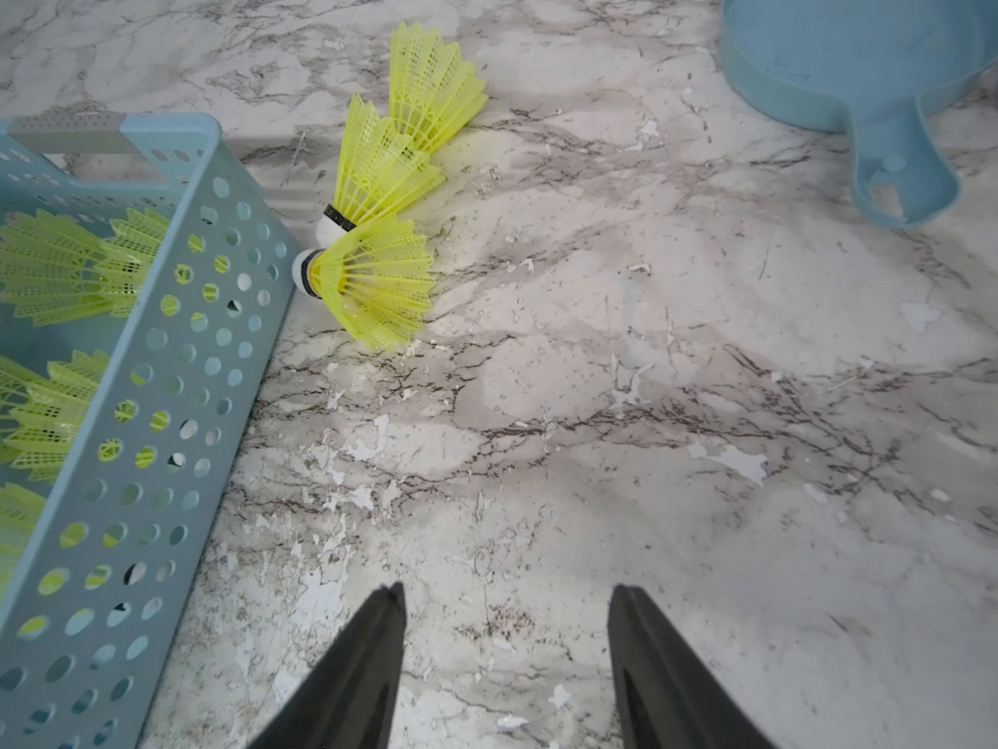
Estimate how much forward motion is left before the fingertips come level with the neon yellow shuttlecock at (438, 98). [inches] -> Around 8.9 inches
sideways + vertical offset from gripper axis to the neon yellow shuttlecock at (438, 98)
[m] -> 0.035 metres to the left, 0.112 metres up
